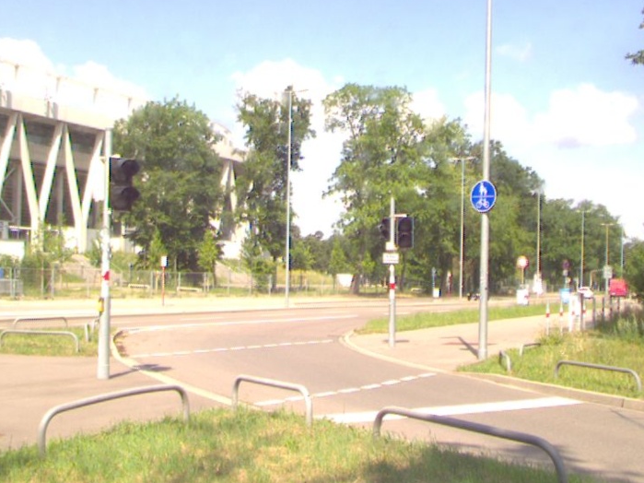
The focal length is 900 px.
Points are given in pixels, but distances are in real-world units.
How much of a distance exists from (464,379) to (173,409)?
242 inches

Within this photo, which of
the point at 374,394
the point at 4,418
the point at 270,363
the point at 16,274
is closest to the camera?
the point at 4,418

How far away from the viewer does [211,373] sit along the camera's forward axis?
1440 cm

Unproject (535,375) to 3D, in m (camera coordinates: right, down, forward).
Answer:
(3.45, 2.10, 14.72)

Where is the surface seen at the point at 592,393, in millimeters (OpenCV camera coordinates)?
(3682, 1998, 12405)

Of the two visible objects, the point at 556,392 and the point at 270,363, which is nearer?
the point at 556,392

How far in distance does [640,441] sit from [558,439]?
80 cm

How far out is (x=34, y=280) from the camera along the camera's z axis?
66.4m

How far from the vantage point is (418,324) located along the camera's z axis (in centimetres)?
3102

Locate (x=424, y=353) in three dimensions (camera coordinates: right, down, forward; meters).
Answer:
(2.25, 2.38, 19.97)

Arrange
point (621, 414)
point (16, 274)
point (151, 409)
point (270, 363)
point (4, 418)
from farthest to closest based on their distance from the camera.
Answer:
point (16, 274) > point (270, 363) > point (621, 414) > point (151, 409) > point (4, 418)

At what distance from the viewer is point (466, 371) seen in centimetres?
1579

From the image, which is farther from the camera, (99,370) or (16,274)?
(16,274)

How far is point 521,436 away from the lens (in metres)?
8.95

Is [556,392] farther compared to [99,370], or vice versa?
[99,370]

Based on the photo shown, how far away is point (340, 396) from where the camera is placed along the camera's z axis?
1196cm

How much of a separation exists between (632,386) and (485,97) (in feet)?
23.8

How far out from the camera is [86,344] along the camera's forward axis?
1852 cm

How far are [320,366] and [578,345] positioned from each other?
7139mm

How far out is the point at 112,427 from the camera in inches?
334

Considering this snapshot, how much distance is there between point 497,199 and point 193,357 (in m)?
6.68

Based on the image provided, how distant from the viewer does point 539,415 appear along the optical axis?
10.8 metres

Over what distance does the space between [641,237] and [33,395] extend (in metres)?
29.9
